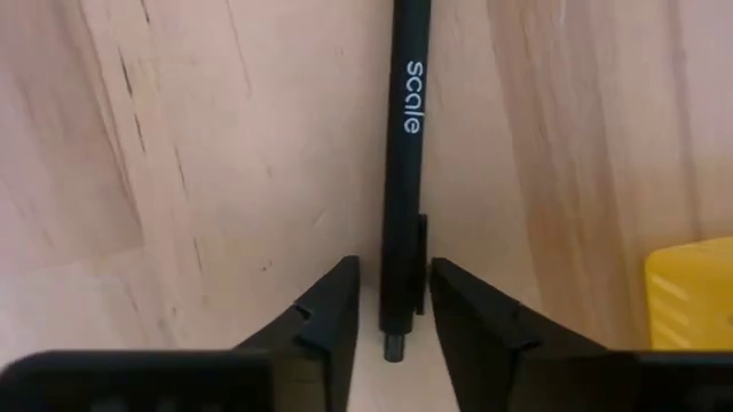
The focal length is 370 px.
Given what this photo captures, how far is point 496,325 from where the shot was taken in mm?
67

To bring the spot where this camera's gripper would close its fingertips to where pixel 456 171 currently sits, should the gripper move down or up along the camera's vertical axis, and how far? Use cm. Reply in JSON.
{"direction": "up", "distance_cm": 2.9}

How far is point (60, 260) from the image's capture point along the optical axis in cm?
10.7

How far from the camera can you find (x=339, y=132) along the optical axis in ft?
0.340

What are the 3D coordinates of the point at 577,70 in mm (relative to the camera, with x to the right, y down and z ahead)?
(59, -38, 102)

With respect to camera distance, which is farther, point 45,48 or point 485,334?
point 45,48

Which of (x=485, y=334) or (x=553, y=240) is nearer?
(x=485, y=334)

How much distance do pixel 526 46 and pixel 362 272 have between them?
3.07 inches

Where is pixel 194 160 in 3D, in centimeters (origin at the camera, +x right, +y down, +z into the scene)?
(-4.8, -1.3, 10.4)

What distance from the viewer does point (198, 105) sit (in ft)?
0.335

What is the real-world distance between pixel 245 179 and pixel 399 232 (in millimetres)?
46

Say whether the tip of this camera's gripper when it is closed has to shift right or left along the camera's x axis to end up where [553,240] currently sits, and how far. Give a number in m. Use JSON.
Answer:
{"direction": "right", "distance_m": 0.045}

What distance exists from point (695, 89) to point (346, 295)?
0.113 m

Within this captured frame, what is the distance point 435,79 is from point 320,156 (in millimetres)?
38

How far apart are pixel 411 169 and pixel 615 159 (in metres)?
0.060

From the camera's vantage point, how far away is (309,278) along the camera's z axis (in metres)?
0.109

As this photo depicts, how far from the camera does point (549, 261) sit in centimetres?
10.9

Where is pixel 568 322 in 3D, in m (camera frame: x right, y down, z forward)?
(0.062, 0.035, 0.112)

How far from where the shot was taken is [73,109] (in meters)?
0.102

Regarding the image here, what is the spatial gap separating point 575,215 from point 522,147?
26mm

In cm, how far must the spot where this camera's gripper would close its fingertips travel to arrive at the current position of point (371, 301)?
1.2

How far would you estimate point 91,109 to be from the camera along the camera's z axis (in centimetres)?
10.2

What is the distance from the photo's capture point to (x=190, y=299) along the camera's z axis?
10.9cm

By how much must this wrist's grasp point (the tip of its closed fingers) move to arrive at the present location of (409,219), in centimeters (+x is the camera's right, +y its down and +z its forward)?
(0.1, -1.5, -1.0)
